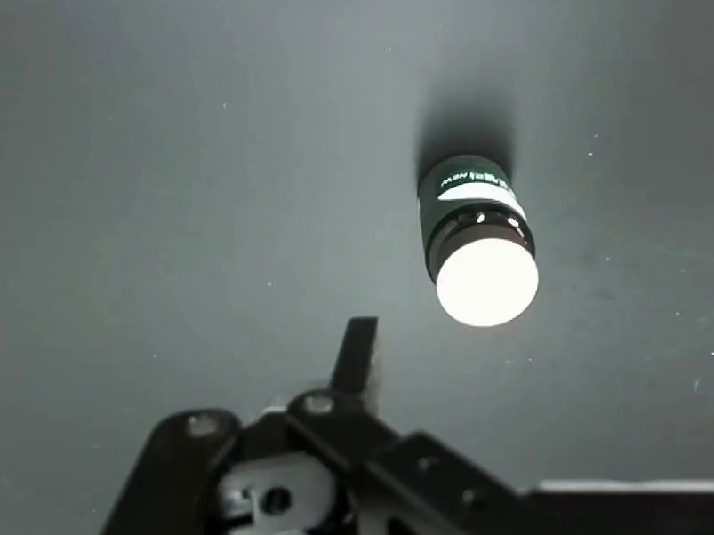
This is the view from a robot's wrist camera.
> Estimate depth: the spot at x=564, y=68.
The camera is 395 mm from the spot at x=564, y=68.
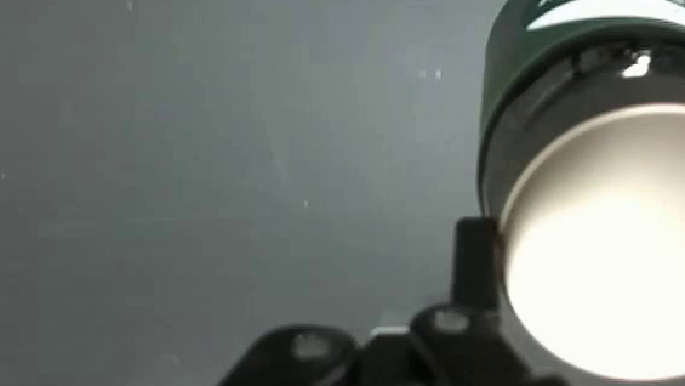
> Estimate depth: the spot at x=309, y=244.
The camera is 422 mm from the spot at x=309, y=244.
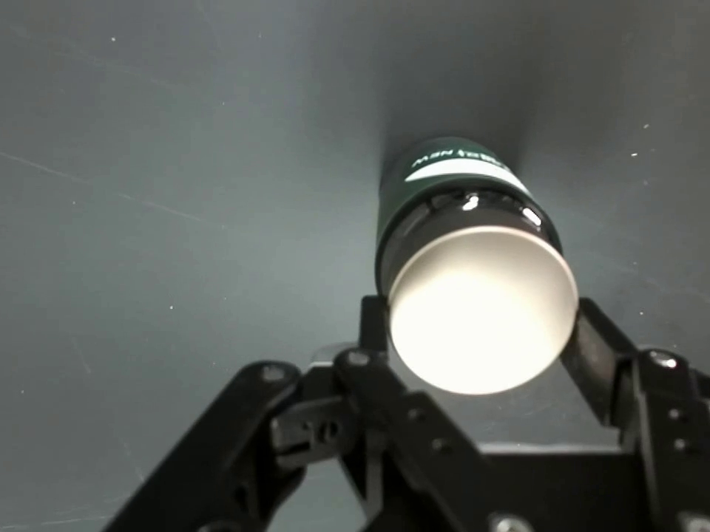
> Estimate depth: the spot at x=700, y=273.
The camera is 266 mm from the spot at x=700, y=273.
